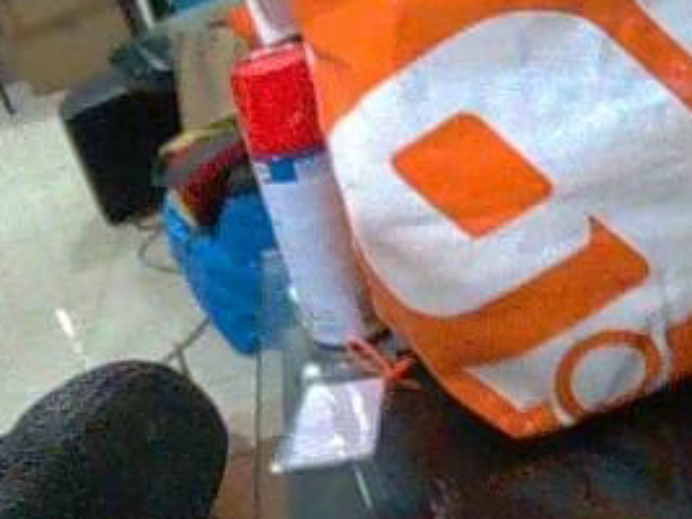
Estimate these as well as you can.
**Can you tell me whether the red-capped spray can at [296, 224] or point [597, 445] is closer to the camera?**
point [597, 445]

**what is distance of point [555, 133] to the camera
Answer in meters.**
0.463

**Calculate the distance from point [597, 136] to the red-capped spray can at [296, 224]. Answer in meters.**
0.228

**Guess how far point [597, 136] is from the lens. Answer in meters.**
0.462

**Work out how far point [141, 387] is from the camera's viewpoint. Answer in meters.**
0.093

**Find the depth of point [278, 219]. Answer in meters.**
0.646

